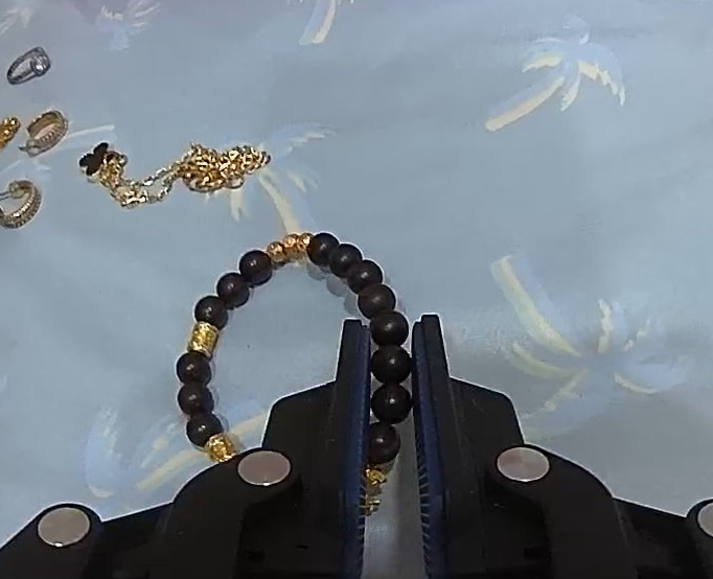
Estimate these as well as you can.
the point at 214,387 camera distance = 0.148 m
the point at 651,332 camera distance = 0.134 m
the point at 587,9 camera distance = 0.196 m
